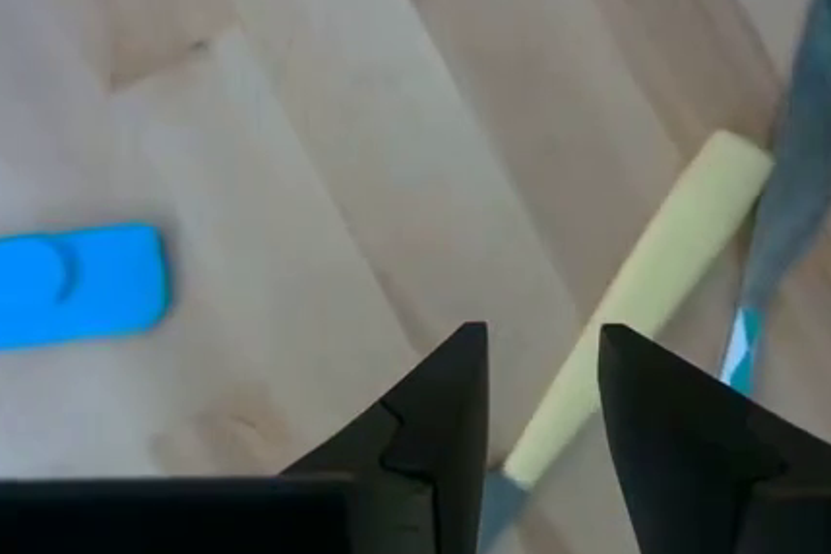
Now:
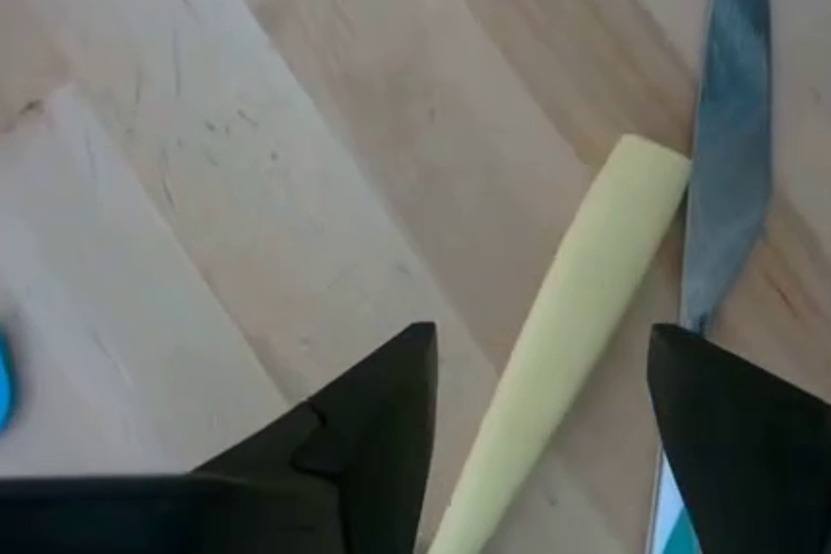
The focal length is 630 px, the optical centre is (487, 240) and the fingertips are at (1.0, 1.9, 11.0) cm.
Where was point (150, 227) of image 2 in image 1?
[293, 161]
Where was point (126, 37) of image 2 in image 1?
out of view
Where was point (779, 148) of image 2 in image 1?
out of view
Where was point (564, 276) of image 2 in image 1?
[648, 253]
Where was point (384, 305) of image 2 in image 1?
[491, 248]
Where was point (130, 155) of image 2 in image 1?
[281, 97]
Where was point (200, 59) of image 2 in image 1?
[351, 20]
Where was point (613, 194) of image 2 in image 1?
[699, 189]
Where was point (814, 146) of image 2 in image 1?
out of view
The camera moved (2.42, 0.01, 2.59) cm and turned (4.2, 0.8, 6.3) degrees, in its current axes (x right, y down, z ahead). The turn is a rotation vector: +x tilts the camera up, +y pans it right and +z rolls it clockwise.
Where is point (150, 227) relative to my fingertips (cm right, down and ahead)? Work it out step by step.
Match in image 1: (293, 161)
Lens distortion: small
With the camera's turn undone = (293, 161) rotated by (-4.2, -0.8, -6.3) degrees = (279, 229)
Disparity in x = 279 − 150 = 129 px
Pixels from centre = 279 − 487 = -208 px
Depth = (focal length × move right − pixels from centre × move ahead) / disparity = (630 × 2.42 − (-208) × 2.59) / 129 = (1524.6 − (-538.72)) / 129 = 2063.32 / 129 = 16.0 cm
Right of the camera = (x − centre x) × depth / focal length = (150 − 487) × 16.0 / 630 = -8.6 cm
Down from the camera = (y − centre y) × depth / focal length = (227 − 240) × 16.0 / 630 = -0.3 cm
Offset = (right, down, depth) − fingertips = (-8.6, -0.3, 16.0) − (1.0, 1.9, 11.0) = (-9.6, -2.2, 5.0) cm
Would the fingertips close on that exact spot? no
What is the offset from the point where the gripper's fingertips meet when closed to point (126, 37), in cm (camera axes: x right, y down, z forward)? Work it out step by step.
Match in image 1: out of view, so can't triangulate
Depth ≈ 15.6 cm
Right of the camera ≈ -9.1 cm
Down from the camera ≈ -5.1 cm
Offset = (right, down, depth) − fingertips = (-9.1, -5.1, 15.6) − (1.0, 1.9, 11.0) = (-10.1, -7.0, 4.6) cm
Would the fingertips close on that exact spot? no
